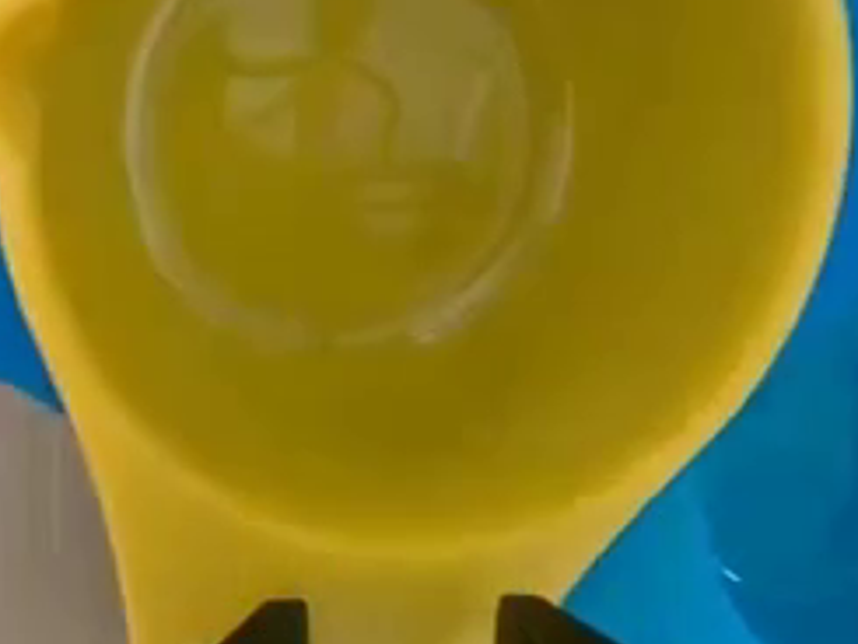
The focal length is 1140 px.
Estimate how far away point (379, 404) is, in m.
0.124
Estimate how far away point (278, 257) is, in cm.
13.1
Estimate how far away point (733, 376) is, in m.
0.100
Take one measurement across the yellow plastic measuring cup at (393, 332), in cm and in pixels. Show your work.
Real size: about 6.9 cm
Edge pixels: (81, 437), (838, 184)
Apparent size = sqrt((838 - 81)^2 + (437 - 184)^2) = 798 px
